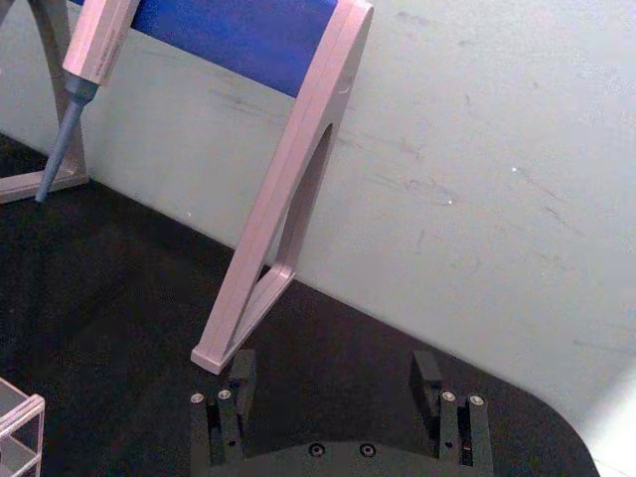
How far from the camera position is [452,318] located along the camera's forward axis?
42.0 cm

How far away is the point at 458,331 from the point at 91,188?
45.7cm

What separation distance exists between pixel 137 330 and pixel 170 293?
55 mm

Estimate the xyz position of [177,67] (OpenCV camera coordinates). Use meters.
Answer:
(-0.147, -0.183, 0.414)

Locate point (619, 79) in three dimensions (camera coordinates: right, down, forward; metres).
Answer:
(0.247, -0.129, 0.316)

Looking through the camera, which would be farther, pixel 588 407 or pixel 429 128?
pixel 588 407

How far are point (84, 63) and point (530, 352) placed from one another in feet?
1.553

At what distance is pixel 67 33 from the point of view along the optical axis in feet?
1.201

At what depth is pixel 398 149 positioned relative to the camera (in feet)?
1.241

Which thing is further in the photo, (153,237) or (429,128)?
(153,237)

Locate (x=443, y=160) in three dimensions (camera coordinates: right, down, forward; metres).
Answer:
(0.121, -0.074, 0.371)

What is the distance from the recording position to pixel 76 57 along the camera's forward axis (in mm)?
258

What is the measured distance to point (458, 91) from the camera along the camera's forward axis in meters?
0.348

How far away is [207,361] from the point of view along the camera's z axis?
294 mm

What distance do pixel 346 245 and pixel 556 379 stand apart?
0.264 meters

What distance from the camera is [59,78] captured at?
38.7cm

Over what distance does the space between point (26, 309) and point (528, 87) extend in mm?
439

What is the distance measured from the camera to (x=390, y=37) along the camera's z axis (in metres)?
0.347

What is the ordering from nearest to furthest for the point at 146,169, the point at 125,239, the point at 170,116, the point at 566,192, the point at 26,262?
1. the point at 26,262
2. the point at 566,192
3. the point at 125,239
4. the point at 170,116
5. the point at 146,169

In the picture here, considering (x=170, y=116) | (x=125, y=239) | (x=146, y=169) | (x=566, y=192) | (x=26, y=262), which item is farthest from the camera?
(x=146, y=169)

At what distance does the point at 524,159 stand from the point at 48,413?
0.410m

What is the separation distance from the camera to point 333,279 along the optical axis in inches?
17.42
